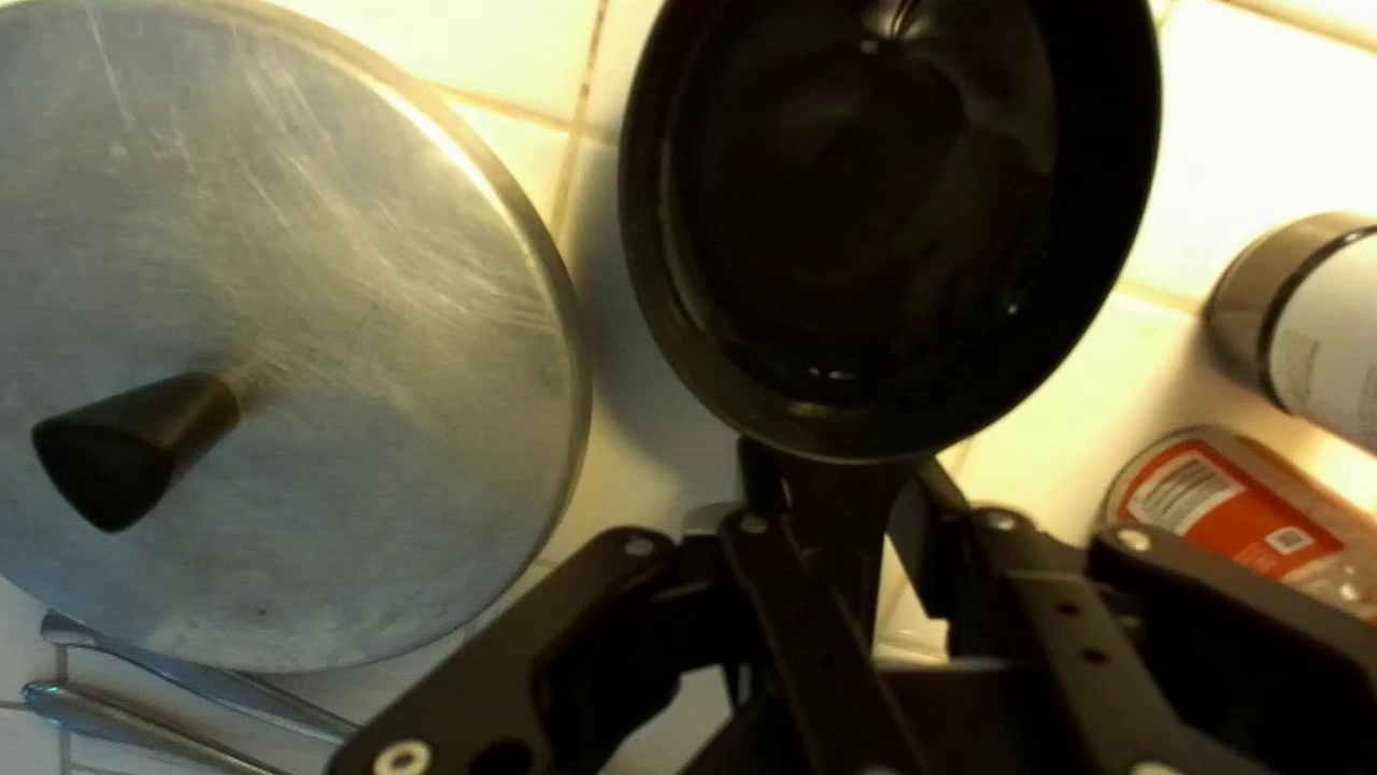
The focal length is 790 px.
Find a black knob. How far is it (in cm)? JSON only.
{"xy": [130, 448], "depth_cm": 13.3}
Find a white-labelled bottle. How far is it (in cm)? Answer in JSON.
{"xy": [1329, 329], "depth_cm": 15.4}
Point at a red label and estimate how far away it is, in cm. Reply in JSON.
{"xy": [1237, 517], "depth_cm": 16.8}
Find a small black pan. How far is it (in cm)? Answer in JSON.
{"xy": [866, 227], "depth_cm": 16.0}
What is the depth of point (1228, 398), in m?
0.195
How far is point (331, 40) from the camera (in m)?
0.147
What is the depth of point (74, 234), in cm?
15.0
